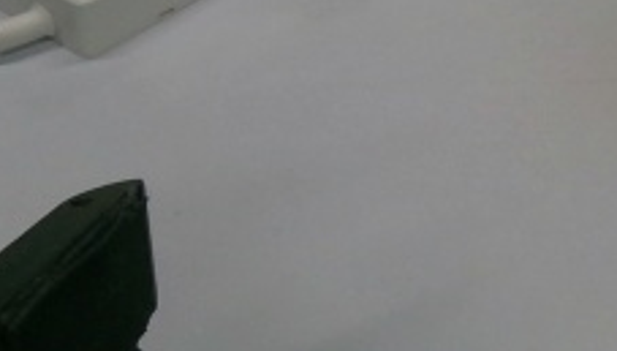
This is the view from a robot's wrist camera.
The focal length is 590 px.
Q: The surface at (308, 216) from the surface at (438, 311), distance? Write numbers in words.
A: five centimetres
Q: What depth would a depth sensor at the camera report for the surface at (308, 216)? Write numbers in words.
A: nineteen centimetres
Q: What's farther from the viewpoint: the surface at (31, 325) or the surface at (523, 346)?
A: the surface at (523, 346)
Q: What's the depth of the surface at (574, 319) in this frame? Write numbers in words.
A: seventeen centimetres
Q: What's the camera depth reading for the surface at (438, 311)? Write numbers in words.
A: seventeen centimetres
